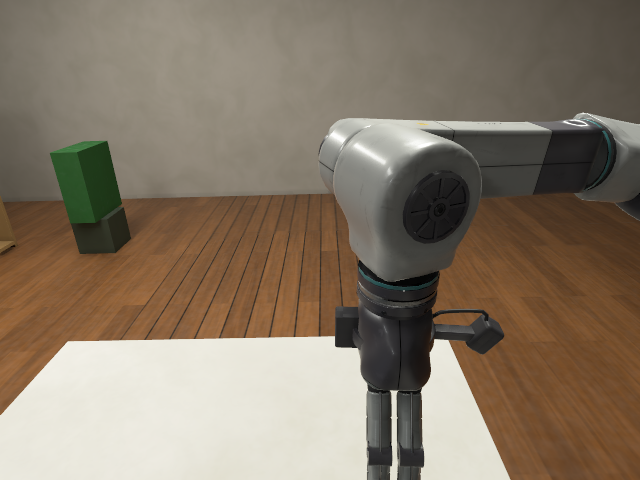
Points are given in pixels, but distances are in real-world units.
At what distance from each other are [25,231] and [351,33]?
3.677 m

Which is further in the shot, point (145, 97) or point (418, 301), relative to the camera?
point (145, 97)

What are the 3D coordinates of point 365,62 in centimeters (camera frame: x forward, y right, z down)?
(415.9, 46.1, -180.0)

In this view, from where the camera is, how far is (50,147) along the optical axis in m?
4.529

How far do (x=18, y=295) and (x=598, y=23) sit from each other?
18.097ft

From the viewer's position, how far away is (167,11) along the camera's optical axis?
399.0cm

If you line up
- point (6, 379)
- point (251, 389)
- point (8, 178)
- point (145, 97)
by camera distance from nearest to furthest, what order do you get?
point (251, 389) → point (6, 379) → point (145, 97) → point (8, 178)

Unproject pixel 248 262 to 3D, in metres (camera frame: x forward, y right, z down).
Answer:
(3.148, -0.549, 0.173)

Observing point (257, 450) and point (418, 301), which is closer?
point (418, 301)

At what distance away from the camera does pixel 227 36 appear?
13.365ft

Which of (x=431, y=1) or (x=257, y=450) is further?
(x=431, y=1)

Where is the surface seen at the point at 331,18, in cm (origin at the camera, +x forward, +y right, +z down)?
(400.3, 11.2, -216.3)

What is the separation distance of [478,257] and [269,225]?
1.851 m

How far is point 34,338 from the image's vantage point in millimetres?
2338

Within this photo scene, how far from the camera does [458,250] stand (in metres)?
3.234

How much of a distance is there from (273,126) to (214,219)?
121.5 cm

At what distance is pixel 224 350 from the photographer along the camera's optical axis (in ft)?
3.397

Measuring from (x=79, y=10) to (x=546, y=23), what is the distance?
4.556 metres

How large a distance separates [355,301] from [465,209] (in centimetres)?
238.3

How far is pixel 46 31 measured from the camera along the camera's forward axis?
4068 mm

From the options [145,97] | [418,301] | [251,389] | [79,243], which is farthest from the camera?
[145,97]

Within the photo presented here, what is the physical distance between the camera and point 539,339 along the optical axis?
2.198m

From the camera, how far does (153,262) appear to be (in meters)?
3.196
